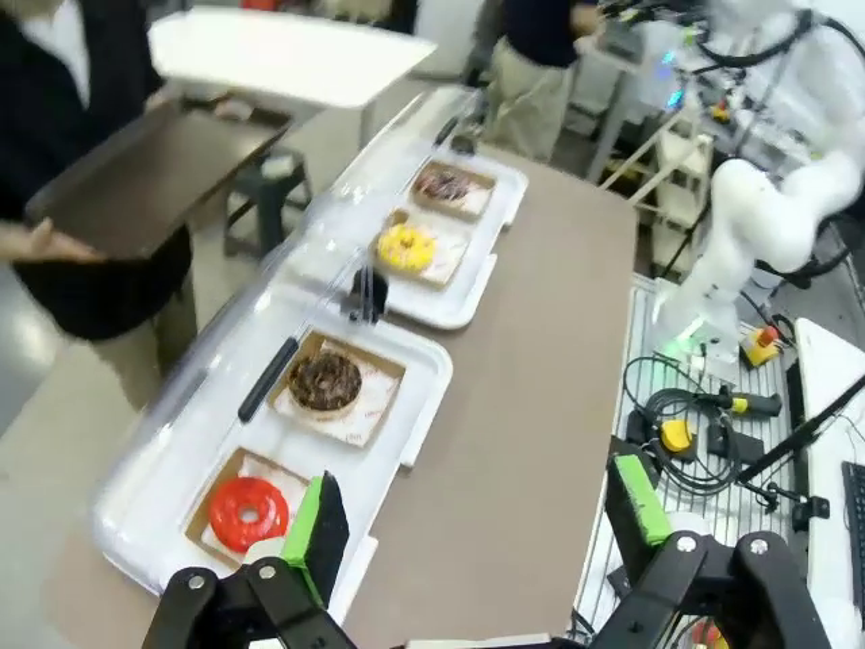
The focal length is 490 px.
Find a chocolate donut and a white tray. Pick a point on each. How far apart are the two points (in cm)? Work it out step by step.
Chocolate donut: at (326, 381), depth ≈ 61.5 cm
White tray: at (152, 494), depth ≈ 36.3 cm
Gap across the image ≈ 13.4 cm
Depth gap = 61.5 - 36.3 = 25.2 cm
Distance = √(gap across the image² + depth gap²) = √(13.4² + 25.2²) = 28.5 cm
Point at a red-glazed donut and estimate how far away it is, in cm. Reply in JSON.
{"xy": [238, 496], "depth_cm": 49.9}
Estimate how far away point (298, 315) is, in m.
0.483
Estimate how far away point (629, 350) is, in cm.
95.7
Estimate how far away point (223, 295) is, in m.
1.811
